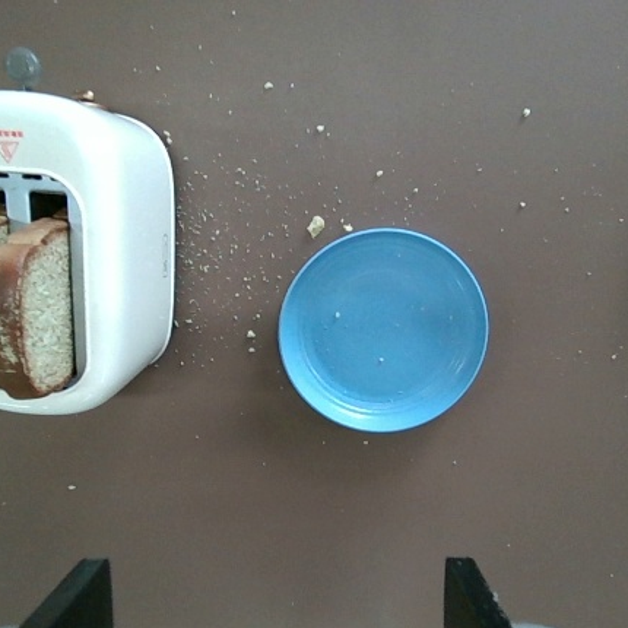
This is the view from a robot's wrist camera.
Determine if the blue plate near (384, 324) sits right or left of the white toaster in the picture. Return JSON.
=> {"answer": "right"}
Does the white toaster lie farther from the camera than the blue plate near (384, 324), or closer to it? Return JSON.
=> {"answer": "closer"}
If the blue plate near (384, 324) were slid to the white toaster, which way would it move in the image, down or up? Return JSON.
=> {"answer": "up"}
